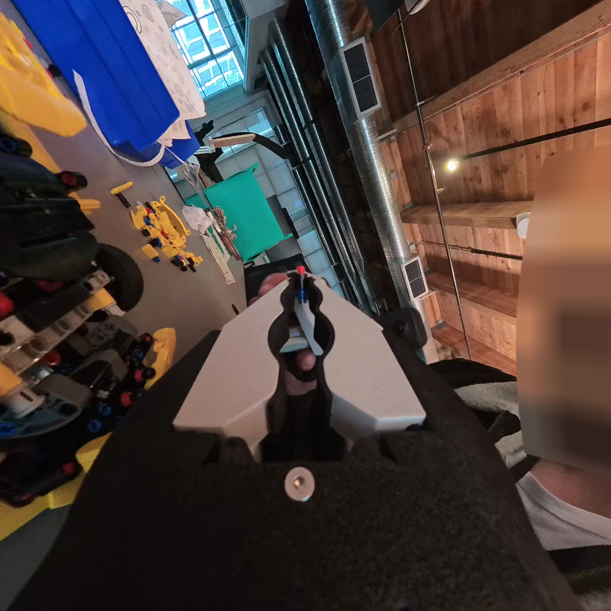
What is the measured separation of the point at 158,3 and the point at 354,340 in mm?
648

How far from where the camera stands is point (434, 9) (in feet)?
8.453

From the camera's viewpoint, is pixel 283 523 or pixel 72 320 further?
pixel 72 320

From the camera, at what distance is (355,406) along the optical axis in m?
0.068

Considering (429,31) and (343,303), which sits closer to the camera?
(343,303)

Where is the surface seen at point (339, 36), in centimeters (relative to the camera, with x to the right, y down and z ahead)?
(37.3, -299.1, 284.7)

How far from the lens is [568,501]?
0.839 ft

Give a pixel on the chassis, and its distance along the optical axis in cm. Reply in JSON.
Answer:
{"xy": [49, 264], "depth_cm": 8.3}

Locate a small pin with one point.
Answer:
[300, 291]

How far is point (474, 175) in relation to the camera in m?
3.088

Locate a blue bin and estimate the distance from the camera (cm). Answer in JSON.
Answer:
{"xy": [109, 82], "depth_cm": 31.5}

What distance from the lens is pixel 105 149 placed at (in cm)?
31.7

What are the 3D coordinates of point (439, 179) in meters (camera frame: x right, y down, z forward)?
(1.877, -1.770, 3.596)

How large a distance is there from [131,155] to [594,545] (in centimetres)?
72.0

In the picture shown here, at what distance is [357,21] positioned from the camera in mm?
3091

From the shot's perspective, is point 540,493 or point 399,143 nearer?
point 540,493

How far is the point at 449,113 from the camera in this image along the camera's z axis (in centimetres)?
298.0

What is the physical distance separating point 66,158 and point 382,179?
392.1 cm

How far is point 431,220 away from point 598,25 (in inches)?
85.18

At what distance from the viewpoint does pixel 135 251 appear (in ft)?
0.833
